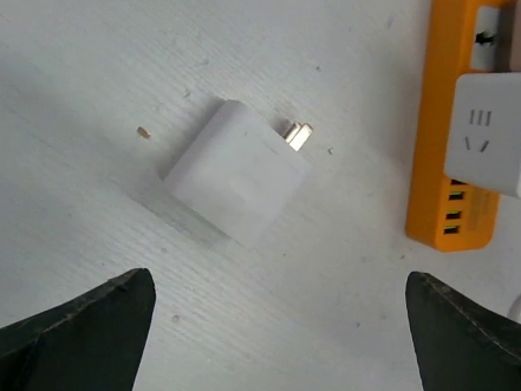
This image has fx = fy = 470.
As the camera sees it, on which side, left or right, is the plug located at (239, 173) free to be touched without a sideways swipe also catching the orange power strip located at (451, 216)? left
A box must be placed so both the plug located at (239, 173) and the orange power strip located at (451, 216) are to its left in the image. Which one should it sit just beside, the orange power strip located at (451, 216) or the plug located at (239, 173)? the orange power strip
